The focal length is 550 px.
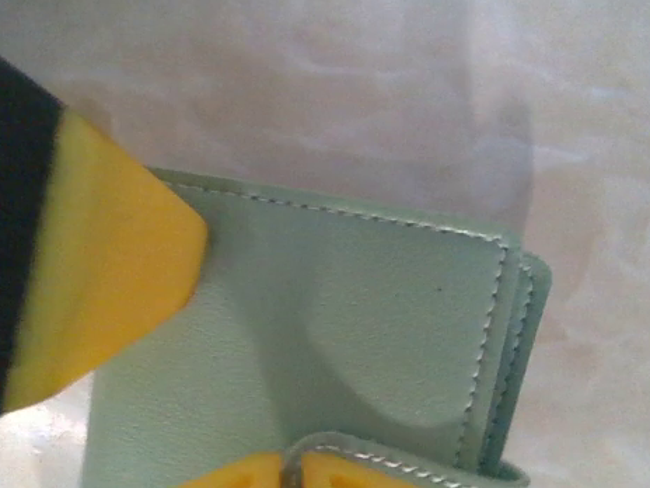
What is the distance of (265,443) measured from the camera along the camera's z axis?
9.6 centimetres

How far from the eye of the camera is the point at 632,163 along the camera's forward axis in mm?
109

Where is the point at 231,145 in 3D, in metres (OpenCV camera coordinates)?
(-0.018, -0.019, 0.108)

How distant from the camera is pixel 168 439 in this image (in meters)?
0.10

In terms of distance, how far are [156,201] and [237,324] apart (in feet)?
0.10

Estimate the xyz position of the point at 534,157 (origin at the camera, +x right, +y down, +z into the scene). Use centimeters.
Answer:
(4.0, -1.6, 10.9)

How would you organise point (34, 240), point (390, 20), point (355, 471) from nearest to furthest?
1. point (34, 240)
2. point (355, 471)
3. point (390, 20)

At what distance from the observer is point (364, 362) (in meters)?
0.09

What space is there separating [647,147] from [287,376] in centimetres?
8.0

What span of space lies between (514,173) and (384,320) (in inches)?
1.60

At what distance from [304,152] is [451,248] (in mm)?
35

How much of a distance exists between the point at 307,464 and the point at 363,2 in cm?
8.3

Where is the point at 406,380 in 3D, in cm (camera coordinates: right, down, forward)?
(1.4, 2.3, 9.3)

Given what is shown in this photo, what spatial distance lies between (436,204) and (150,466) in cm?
7.5

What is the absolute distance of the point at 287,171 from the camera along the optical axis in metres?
0.11

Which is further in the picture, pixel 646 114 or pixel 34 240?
pixel 646 114

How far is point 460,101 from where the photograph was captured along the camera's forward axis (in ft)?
0.35

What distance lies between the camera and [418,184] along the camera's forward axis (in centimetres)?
10.9

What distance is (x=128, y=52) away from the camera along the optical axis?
10.7 centimetres

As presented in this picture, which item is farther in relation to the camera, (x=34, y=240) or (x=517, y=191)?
(x=517, y=191)

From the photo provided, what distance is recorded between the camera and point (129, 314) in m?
0.07

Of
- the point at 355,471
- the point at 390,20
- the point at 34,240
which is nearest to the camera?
the point at 34,240
